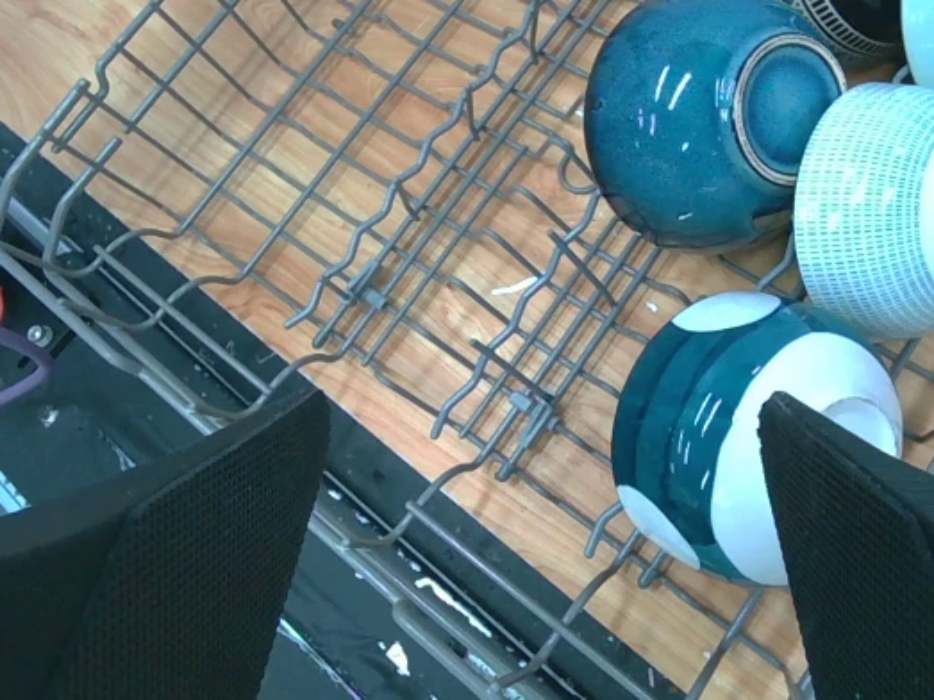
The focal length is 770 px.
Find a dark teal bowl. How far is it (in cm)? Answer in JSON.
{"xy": [718, 79], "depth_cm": 29.7}
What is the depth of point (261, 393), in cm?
42.4
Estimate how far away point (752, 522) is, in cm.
25.8
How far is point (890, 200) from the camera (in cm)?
28.4
